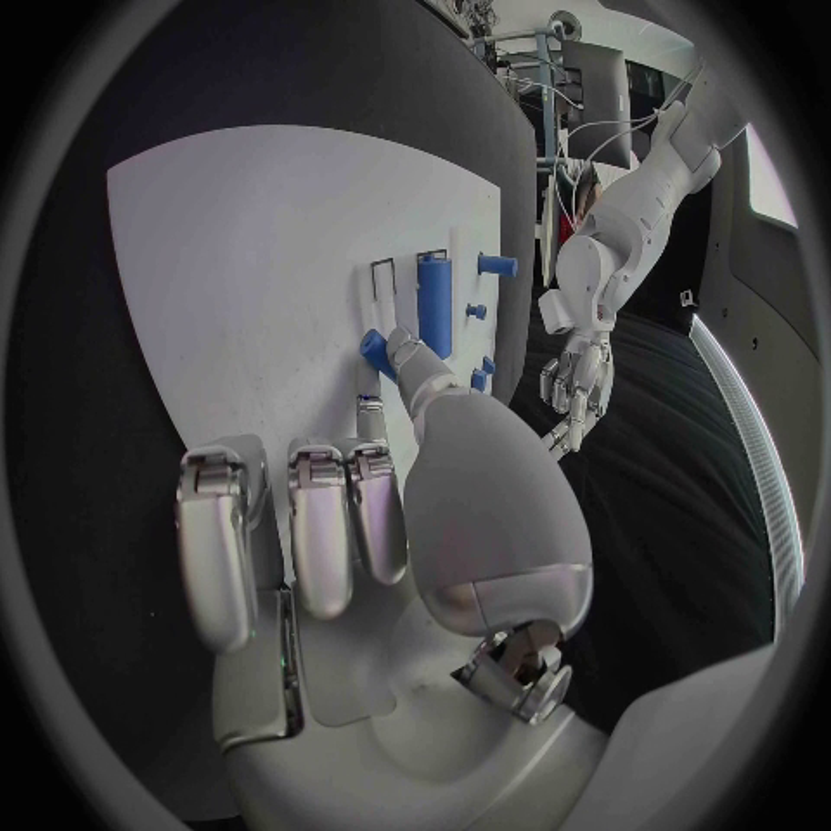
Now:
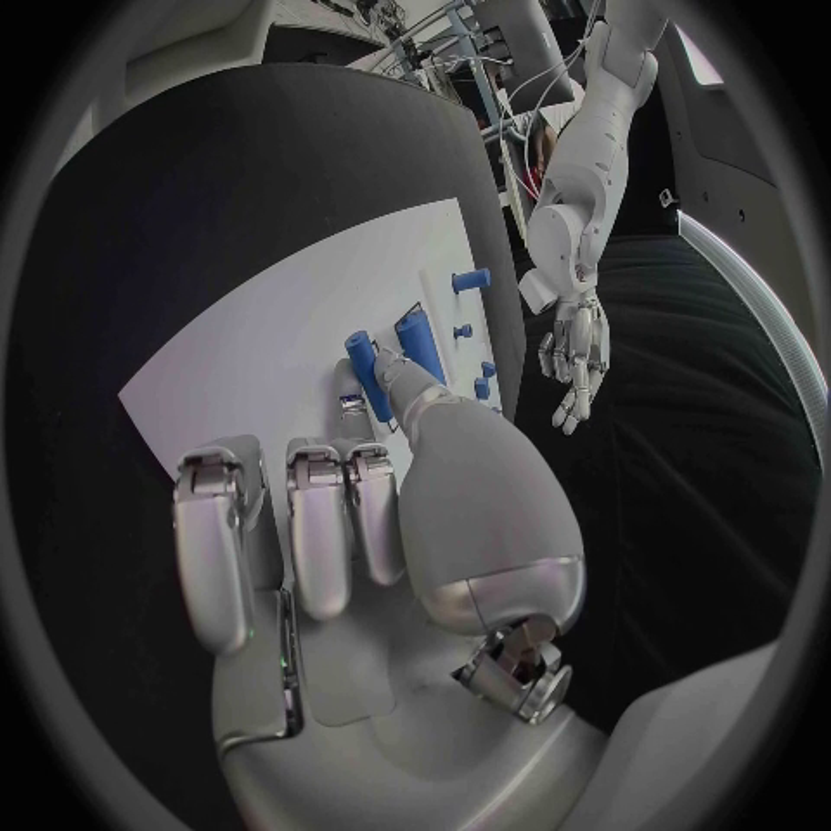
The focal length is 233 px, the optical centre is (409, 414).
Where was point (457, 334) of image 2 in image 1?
[470, 312]
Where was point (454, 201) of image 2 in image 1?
[497, 190]
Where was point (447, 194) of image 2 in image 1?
[493, 180]
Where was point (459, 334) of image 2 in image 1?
[472, 313]
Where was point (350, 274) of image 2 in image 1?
[386, 183]
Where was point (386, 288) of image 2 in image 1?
[417, 220]
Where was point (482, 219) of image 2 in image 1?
[517, 226]
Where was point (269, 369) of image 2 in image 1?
[273, 220]
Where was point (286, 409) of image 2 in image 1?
[277, 272]
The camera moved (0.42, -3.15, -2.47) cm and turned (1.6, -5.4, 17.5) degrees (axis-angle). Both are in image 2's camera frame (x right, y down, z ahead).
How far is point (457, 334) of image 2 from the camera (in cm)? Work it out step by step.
Match in image 1: (470, 312)
Lens distortion: too large to triangulate
Depth ~ 28.8 cm
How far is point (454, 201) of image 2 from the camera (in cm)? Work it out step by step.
Match in image 1: (497, 190)
Lens distortion: too large to triangulate
Depth ~ 30.2 cm
